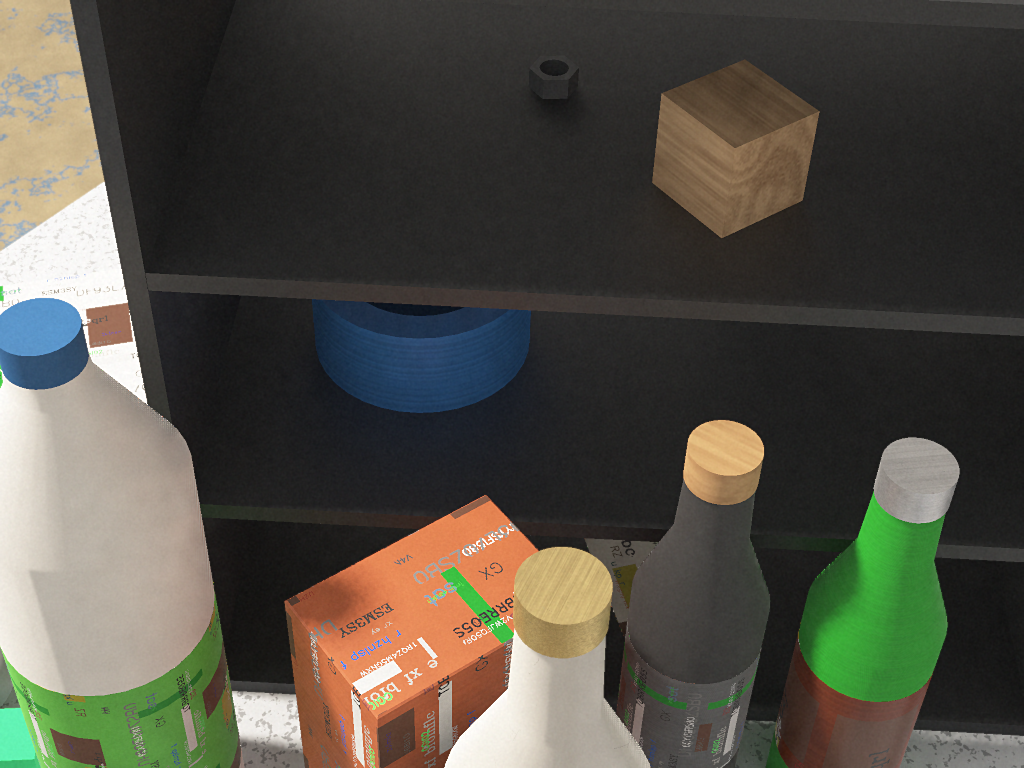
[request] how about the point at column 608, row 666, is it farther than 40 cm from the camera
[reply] yes
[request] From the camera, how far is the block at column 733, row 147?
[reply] 61.3 cm
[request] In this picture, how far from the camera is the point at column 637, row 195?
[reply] 66.2 cm
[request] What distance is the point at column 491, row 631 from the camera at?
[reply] 62.1 cm
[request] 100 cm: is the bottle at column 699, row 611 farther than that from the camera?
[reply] no
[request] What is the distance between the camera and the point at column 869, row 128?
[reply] 70.1 cm
